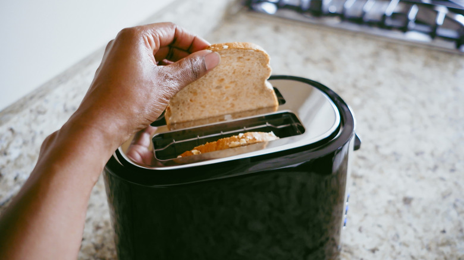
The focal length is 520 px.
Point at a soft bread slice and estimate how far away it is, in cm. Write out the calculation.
Location: (225, 89)
Edge pixels: (166, 123), (268, 65)
Size in the image = √((268 − 166)² + (123 − 65)²) = 117 px
Actual size ≈ 11.5 cm
Distance from the camera = focal length × actual size / size in the image = 520 × 11.5 / 117 = 51.1 cm
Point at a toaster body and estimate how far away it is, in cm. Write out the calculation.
Location: (241, 186)
Edge pixels: (112, 224), (359, 147)
Size in the image = √((359 − 112)² + (224 − 147)²) = 259 px
Actual size ≈ 22.5 cm
Distance from the camera = focal length × actual size / size in the image = 520 × 22.5 / 259 = 45.2 cm
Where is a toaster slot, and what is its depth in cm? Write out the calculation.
Location: (223, 130)
Edge pixels: (153, 146), (298, 120)
Size in the image = √((298 − 153)² + (146 − 120)²) = 147 px
Actual size ≈ 14.1 cm
Distance from the camera = focal length × actual size / size in the image = 520 × 14.1 / 147 = 49.9 cm
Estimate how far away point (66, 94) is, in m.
0.629
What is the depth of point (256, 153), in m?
0.451
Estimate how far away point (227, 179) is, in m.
0.434
